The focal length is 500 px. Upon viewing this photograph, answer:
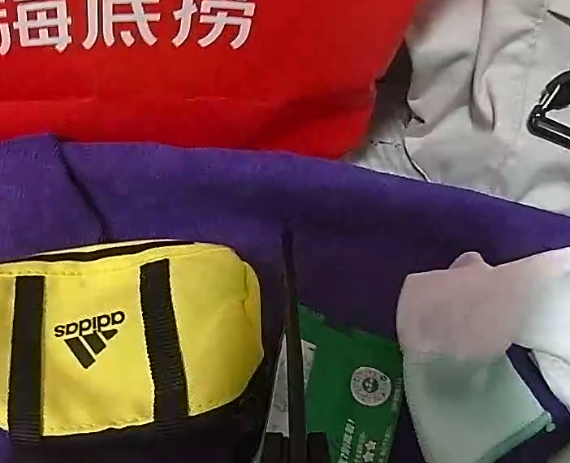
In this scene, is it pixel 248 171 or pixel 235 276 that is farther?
pixel 248 171

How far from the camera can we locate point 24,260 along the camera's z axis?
0.17m

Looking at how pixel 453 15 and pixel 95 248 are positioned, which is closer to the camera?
pixel 95 248

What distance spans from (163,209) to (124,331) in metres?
0.06

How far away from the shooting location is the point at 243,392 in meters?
0.15

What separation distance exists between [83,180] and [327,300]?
0.11 m

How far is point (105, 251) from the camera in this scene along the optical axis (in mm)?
178

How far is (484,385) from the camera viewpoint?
0.589ft

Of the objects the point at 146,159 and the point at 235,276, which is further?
the point at 146,159

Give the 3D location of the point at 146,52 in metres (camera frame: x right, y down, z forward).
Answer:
(-0.051, -0.069, 0.174)

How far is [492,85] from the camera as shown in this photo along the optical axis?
0.741 ft

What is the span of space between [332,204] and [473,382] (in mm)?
95

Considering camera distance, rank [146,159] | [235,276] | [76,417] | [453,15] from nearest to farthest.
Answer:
[76,417] → [235,276] → [146,159] → [453,15]

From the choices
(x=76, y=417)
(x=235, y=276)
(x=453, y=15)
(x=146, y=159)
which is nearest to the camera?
(x=76, y=417)

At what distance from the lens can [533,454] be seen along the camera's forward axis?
0.18 meters

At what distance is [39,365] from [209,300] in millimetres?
61

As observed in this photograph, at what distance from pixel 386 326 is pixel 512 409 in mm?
65

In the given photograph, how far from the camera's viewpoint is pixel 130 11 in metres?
0.16

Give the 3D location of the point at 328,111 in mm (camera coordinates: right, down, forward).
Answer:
(19, -54, 219)

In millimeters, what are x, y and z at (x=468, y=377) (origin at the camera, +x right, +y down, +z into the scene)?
(69, 53, 173)

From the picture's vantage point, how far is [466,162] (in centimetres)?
24.7

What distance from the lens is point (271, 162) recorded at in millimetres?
208

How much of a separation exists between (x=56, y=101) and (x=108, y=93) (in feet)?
0.07
